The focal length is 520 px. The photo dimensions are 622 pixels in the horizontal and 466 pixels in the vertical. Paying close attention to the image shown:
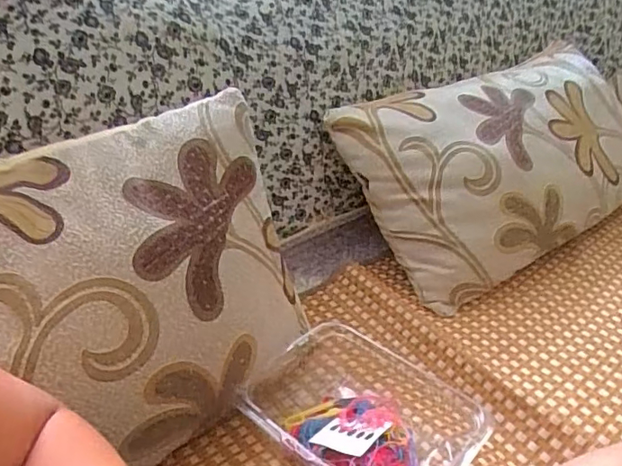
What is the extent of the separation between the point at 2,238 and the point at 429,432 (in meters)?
0.459

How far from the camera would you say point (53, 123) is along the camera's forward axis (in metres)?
0.576

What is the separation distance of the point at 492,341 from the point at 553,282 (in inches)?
7.00

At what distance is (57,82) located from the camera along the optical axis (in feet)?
1.906

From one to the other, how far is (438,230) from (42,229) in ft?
1.584

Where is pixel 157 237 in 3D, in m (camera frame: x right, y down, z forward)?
(-0.144, 0.005, 0.497)

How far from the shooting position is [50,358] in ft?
1.428

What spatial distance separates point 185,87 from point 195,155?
151 mm

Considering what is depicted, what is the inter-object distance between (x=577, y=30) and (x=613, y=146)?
480 millimetres

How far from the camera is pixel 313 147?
0.787 m

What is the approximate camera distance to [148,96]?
24.91 inches

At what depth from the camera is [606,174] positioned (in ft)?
2.869

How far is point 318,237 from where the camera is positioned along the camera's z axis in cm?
81.9

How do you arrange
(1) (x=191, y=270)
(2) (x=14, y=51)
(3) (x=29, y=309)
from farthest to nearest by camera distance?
1. (2) (x=14, y=51)
2. (1) (x=191, y=270)
3. (3) (x=29, y=309)

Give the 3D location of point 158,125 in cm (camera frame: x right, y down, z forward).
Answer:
(-16.1, -11.4, 56.1)

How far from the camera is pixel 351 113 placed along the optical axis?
766 mm

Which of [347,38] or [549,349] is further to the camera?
[347,38]

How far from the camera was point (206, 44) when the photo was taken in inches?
26.68

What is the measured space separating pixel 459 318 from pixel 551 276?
18.9cm

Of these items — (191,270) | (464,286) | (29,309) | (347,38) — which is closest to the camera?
(29,309)

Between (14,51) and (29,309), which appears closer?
(29,309)

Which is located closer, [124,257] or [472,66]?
[124,257]

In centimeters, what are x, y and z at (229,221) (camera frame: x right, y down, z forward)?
(-8.4, -1.2, 54.4)
